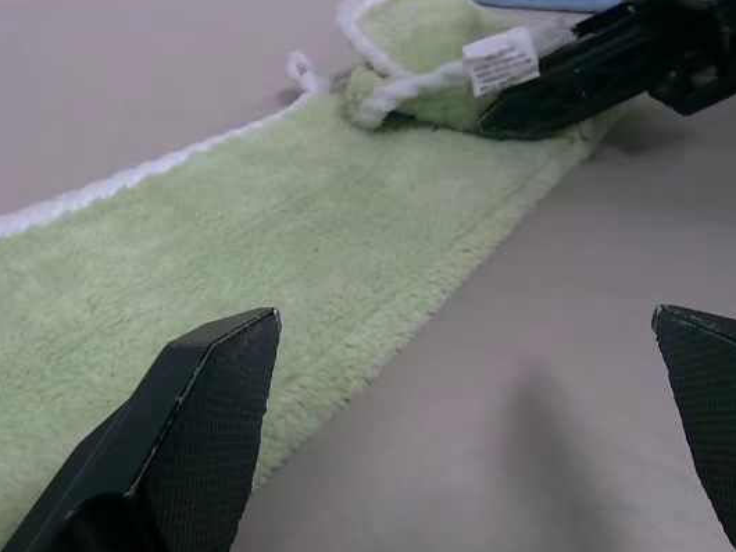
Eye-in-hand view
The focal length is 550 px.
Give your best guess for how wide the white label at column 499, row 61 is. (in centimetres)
about 2.6 cm
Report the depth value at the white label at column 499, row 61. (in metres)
about 0.203 m
